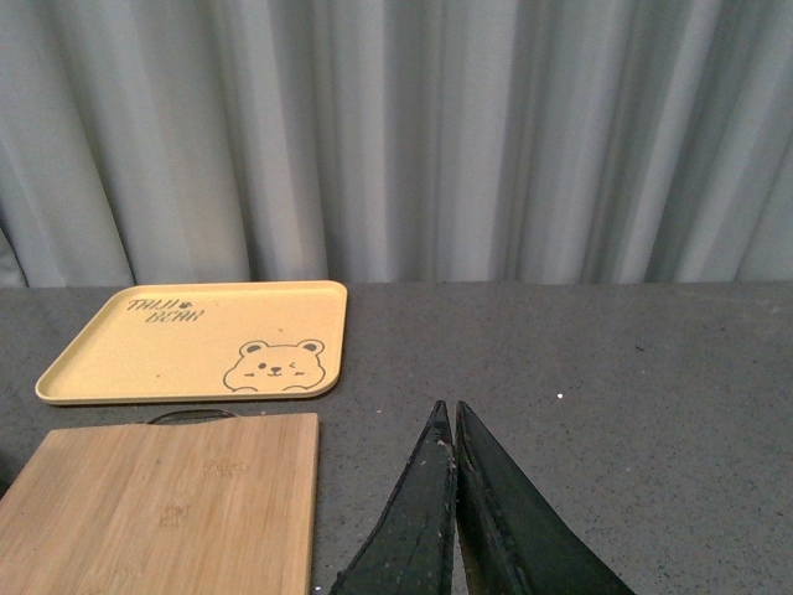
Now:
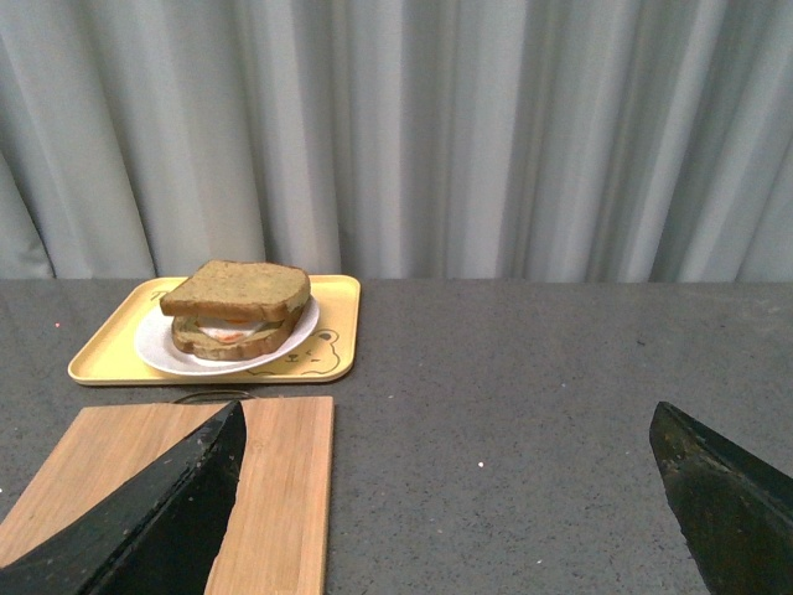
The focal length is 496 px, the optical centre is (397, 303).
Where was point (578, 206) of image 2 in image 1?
[572, 205]
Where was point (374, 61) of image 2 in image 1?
[357, 56]
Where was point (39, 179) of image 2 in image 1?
[5, 184]
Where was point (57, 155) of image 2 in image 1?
[23, 159]
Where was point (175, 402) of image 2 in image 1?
[149, 422]
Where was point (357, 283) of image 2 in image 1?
[343, 288]
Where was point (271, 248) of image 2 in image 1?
[255, 251]
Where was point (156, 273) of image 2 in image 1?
[134, 280]
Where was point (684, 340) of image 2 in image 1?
[684, 344]
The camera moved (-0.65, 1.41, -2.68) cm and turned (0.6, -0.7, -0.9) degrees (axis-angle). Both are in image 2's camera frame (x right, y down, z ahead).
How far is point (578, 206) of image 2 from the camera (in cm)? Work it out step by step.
Same point in image 1: (572, 205)
Lens distortion: small
Corrected for the turn = (572, 205) rotated by (-0.6, 0.7, 0.9) degrees = (580, 213)
Disparity in y = 213 - 206 = 7 px, too small to triangulate
Depth by eye ≈ 67.6 cm
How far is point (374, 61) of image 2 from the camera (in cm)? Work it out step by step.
Same point in image 1: (357, 56)
Lens distortion: small
Corrected for the turn = (357, 56) rotated by (-0.6, 0.7, 0.9) degrees = (367, 62)
Disparity in x = 367 - 374 = -7 px, too small to triangulate
Depth by eye ≈ 60.4 cm
